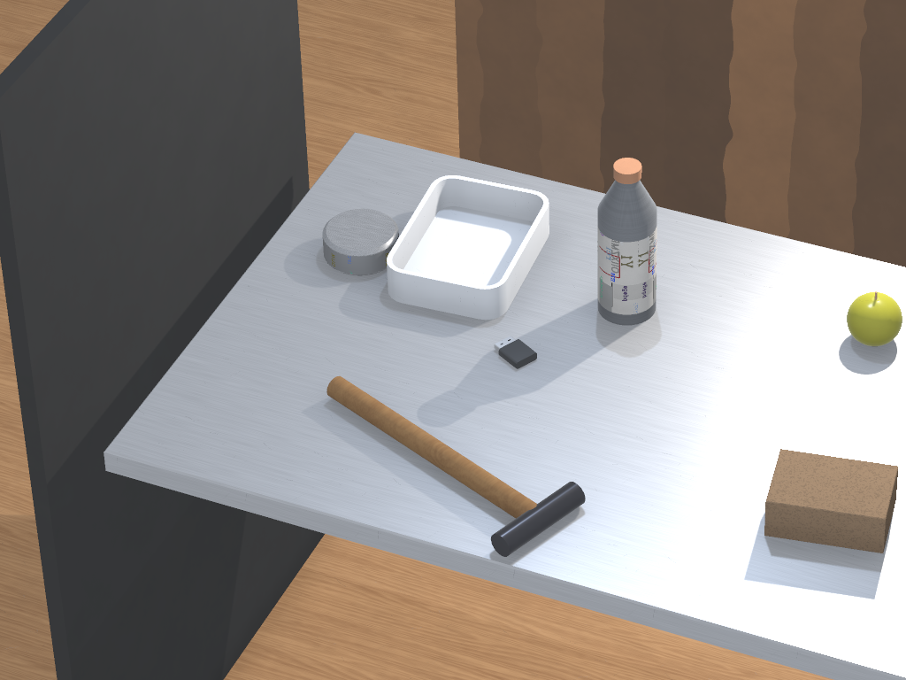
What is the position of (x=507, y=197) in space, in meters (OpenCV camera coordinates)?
(0.061, -0.161, 4.042)

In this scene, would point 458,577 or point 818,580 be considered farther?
point 458,577

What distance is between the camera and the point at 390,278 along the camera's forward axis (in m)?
3.938

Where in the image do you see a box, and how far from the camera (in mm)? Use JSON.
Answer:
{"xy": [831, 500], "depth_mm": 3608}

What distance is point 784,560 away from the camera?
142.16 inches

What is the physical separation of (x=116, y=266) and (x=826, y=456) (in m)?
0.792

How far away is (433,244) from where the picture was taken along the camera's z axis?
402.3 centimetres

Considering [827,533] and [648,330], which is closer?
[827,533]

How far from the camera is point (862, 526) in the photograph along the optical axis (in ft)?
11.806

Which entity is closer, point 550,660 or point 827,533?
point 827,533

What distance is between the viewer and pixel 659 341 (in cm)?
388.5

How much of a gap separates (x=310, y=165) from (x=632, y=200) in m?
1.492

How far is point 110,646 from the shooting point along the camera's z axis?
4.084 metres

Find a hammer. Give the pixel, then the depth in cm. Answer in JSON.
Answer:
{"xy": [464, 471], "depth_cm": 369.4}

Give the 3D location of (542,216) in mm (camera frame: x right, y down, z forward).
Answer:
(100, -137, 3994)

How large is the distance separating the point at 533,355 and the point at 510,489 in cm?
23.6

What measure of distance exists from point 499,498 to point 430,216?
490 millimetres

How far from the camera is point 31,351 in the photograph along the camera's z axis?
12.185 feet

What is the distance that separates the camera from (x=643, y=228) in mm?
3830
